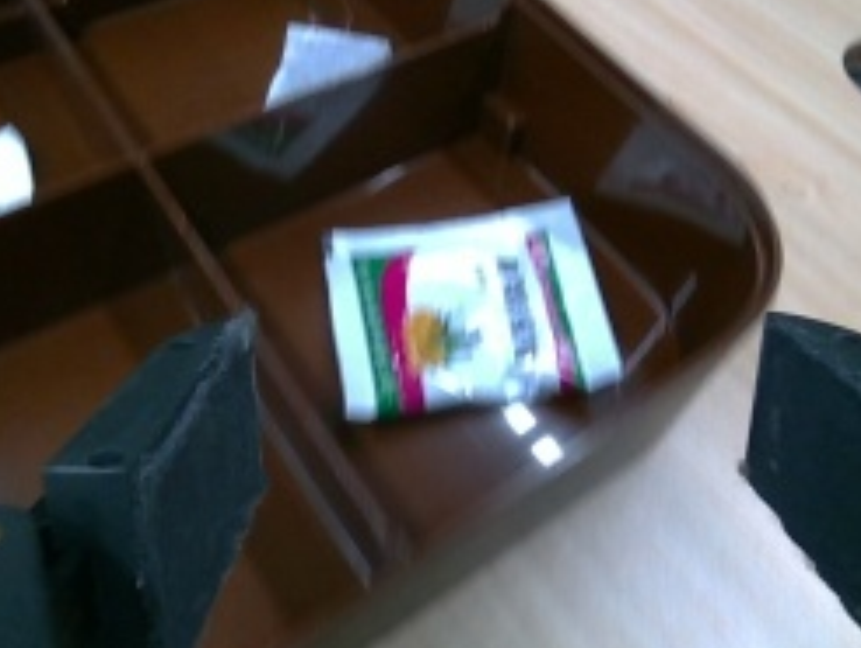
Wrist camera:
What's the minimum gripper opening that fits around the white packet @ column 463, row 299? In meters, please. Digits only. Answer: 0.079
